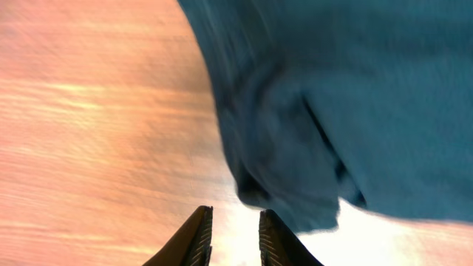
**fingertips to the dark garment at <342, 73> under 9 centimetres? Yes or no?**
No

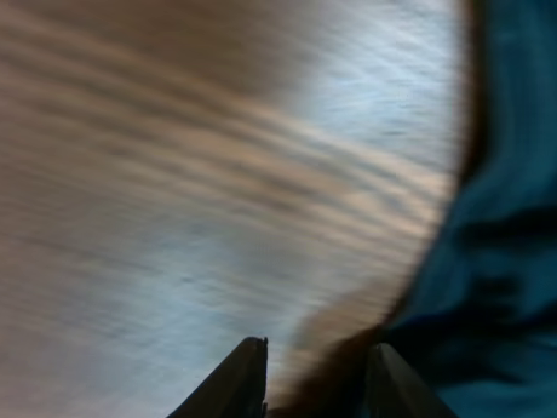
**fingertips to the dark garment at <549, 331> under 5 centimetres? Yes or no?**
No

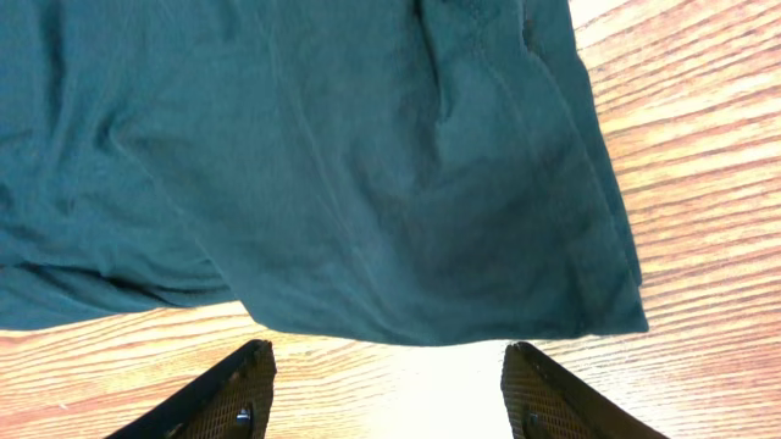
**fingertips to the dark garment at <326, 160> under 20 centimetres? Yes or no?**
Yes

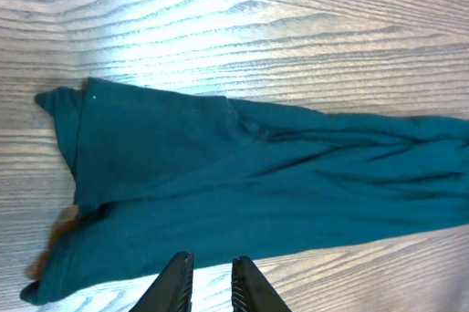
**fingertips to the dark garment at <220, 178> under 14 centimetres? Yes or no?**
No

